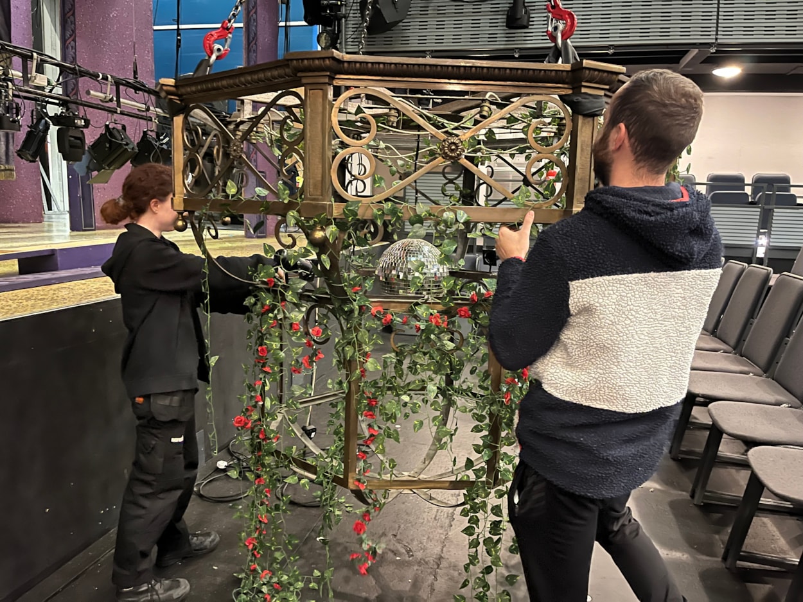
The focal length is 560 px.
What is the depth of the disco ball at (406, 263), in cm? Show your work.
Endpoints: (376, 269), (448, 269)
Physical size ≈ 23.1 cm
Size in pixels = 448 - 376 = 72 px
Depth = focal length * physical size / size in pixels = 560 * 23.1 / 72 = 179.7 cm
